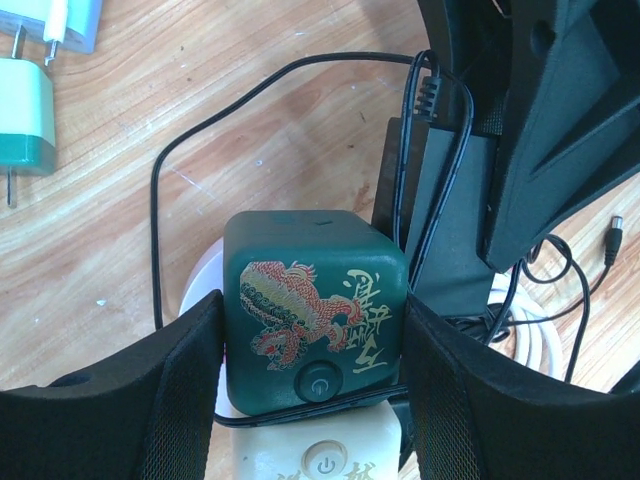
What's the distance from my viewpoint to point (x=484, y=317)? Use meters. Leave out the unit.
0.168
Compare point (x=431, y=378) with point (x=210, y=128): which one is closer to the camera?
point (x=431, y=378)
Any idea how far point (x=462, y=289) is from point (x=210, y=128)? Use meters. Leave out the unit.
0.145
